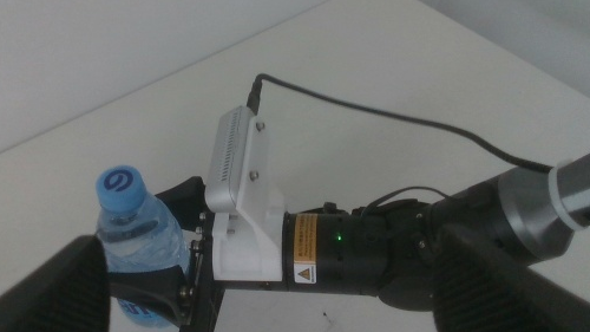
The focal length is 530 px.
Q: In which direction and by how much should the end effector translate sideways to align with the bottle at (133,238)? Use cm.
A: Left: 8.1 cm.
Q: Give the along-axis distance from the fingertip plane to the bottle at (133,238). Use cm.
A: 20.1 cm.
